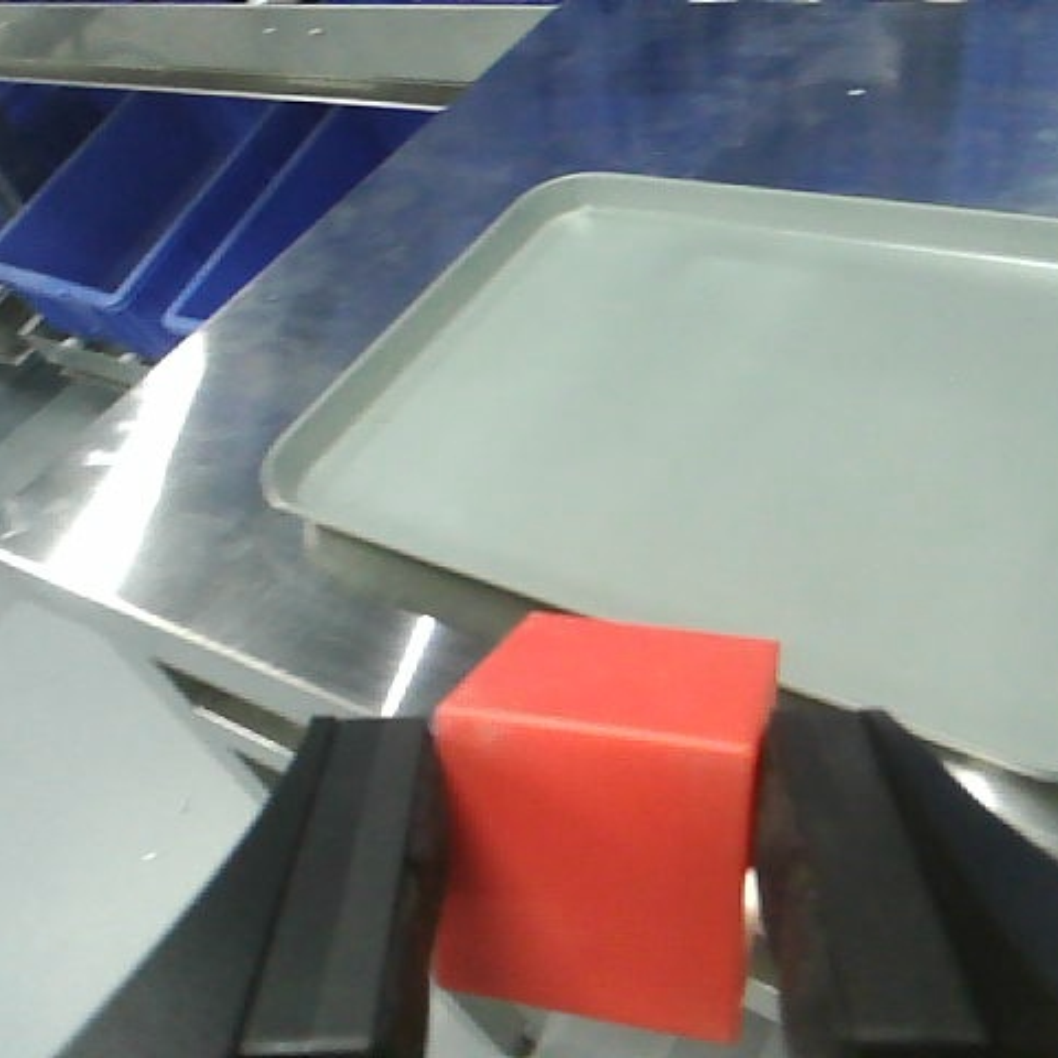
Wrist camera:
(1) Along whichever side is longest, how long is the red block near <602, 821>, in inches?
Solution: 1.8 in.
